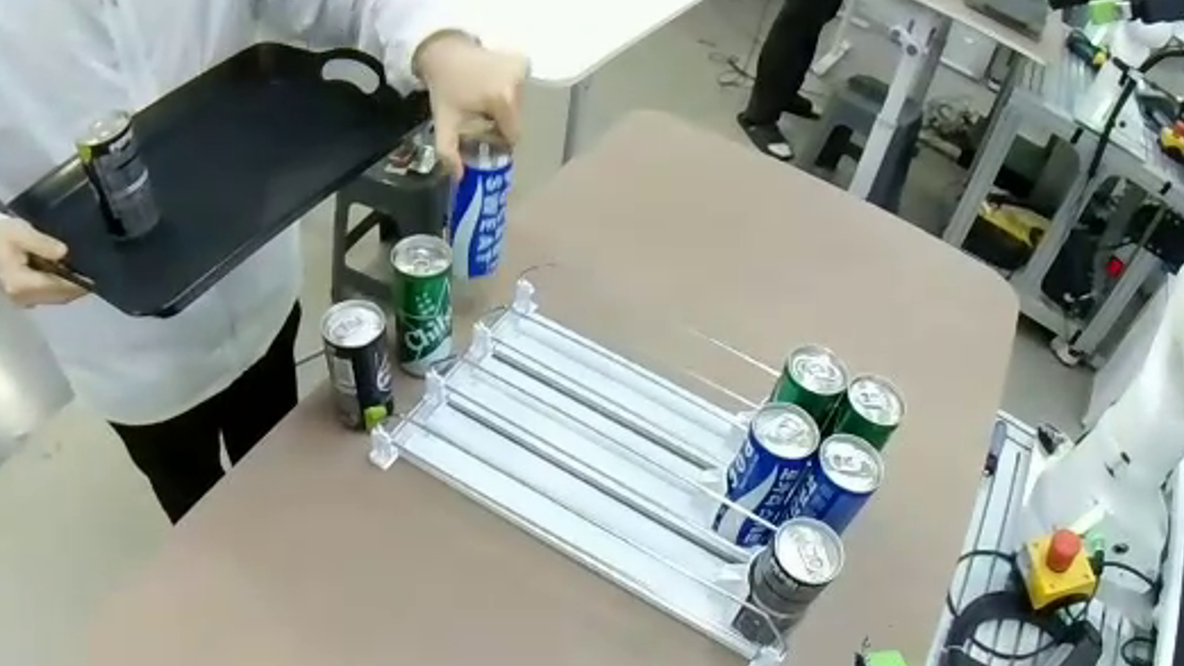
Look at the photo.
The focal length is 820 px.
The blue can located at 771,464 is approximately 0.056 m in width.
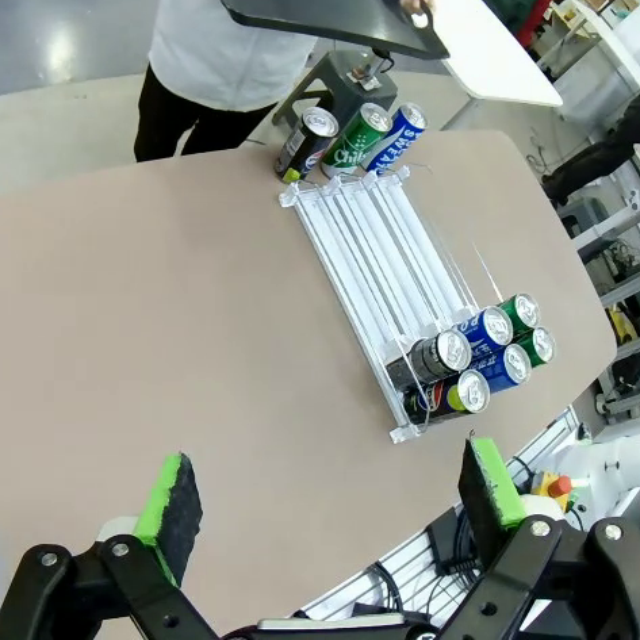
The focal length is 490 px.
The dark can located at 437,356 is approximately 0.053 m in width.
